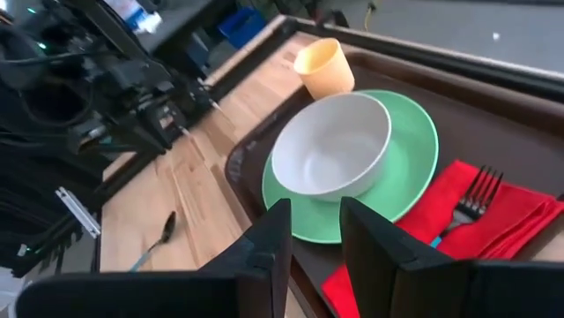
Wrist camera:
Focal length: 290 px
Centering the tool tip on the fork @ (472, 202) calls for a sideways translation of 18.6 cm to the right.
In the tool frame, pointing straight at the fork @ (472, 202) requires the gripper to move down.
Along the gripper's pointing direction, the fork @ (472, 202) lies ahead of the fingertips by 16.9 cm.
